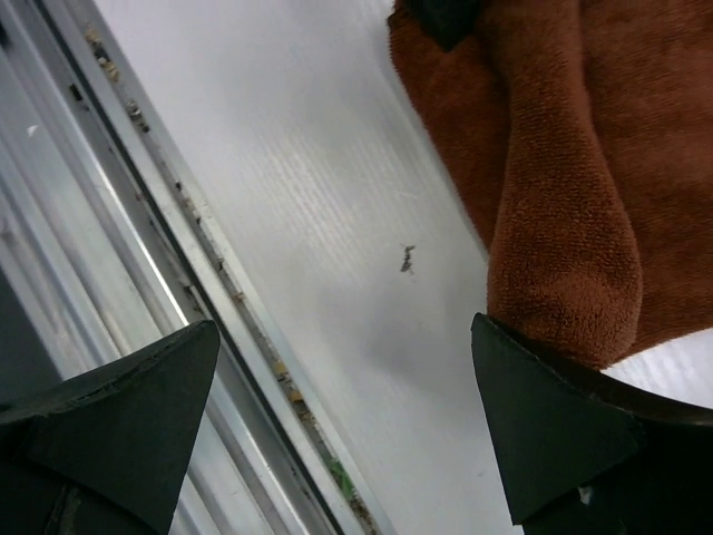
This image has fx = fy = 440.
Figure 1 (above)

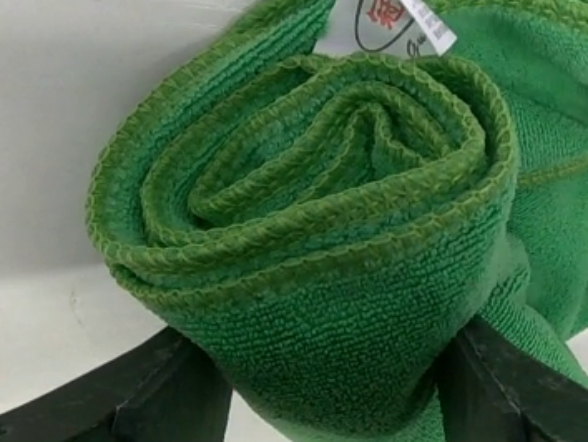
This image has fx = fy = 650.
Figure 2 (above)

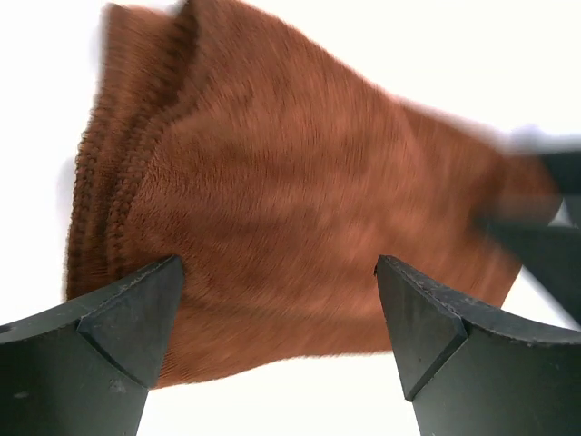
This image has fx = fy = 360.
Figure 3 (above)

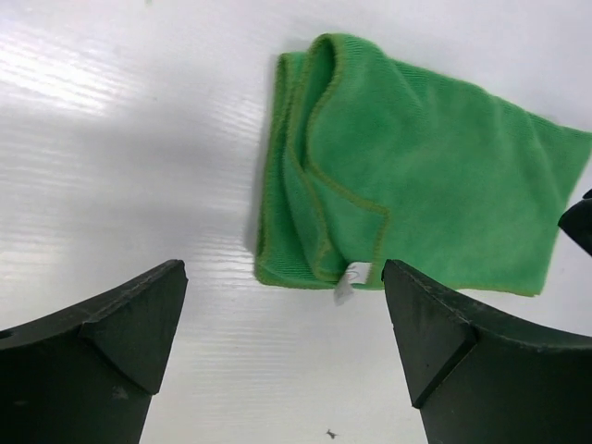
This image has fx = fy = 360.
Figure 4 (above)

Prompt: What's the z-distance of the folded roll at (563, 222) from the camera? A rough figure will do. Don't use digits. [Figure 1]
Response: Thirteen centimetres

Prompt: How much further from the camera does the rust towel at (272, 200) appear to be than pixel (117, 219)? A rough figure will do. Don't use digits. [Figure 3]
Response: Two centimetres

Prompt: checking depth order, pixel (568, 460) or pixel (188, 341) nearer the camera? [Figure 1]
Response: Pixel (568, 460)

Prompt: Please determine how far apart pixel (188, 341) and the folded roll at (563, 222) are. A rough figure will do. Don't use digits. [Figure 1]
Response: Twelve centimetres

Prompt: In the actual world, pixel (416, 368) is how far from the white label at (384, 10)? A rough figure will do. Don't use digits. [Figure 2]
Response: Seven centimetres

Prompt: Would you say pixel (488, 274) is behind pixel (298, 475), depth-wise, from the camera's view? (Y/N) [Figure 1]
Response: N

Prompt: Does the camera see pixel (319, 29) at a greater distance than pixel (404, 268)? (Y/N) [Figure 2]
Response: Y

